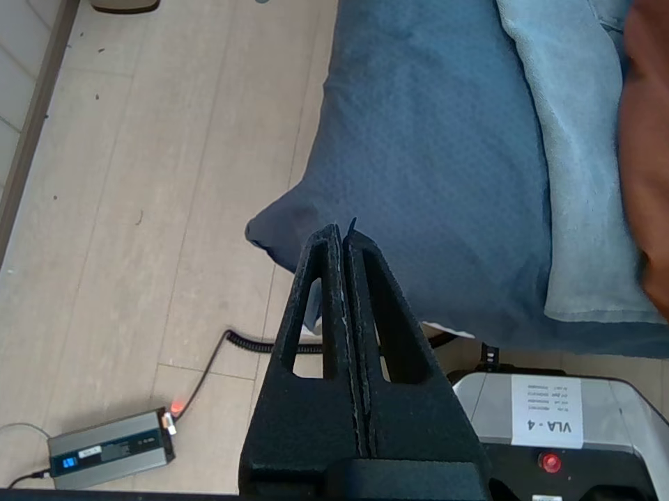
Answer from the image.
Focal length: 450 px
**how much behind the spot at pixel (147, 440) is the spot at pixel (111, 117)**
7.1 inches.

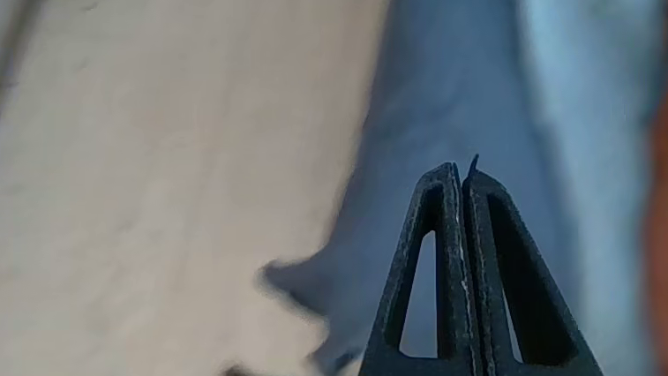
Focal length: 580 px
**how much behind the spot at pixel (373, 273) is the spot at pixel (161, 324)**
23.3 inches.

